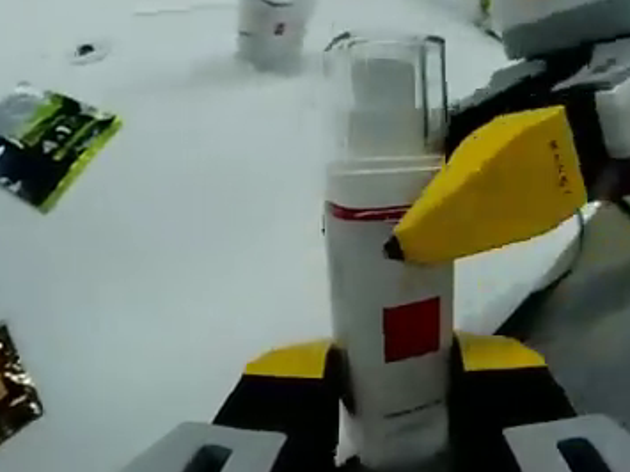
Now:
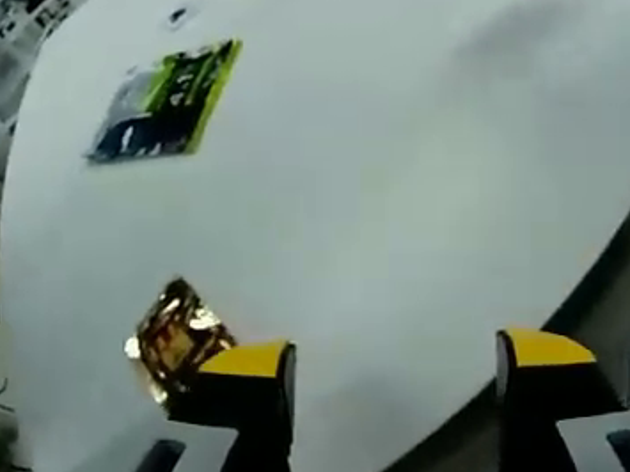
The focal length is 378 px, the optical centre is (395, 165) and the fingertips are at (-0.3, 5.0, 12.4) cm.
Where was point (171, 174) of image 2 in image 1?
[21, 220]
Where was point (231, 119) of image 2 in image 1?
[86, 196]
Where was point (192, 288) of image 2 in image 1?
[12, 342]
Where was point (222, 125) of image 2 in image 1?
[77, 198]
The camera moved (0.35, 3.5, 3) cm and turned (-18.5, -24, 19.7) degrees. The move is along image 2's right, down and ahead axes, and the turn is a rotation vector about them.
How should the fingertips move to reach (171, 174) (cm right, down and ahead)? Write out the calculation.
Match in image 1: (21, 220)
Lens distortion: too large to triangulate
Depth by eye ≈ 22.5 cm
Right of the camera ≈ -15.3 cm
Down from the camera ≈ 0.6 cm
From the fingertips = (right, down, depth) - fingertips = (-15.3, 0.6, 22.5) - (-0.3, 5.0, 12.4) = (-15.0, -4.4, 10.1) cm
Between the fingers? no
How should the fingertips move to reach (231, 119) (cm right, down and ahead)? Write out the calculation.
Match in image 1: (86, 196)
Lens distortion: too large to triangulate
Depth by eye ≈ 23.9 cm
Right of the camera ≈ -11.2 cm
Down from the camera ≈ -3.1 cm
From the fingertips = (right, down, depth) - fingertips = (-11.2, -3.1, 23.9) - (-0.3, 5.0, 12.4) = (-10.9, -8.1, 11.5) cm
Between the fingers? no
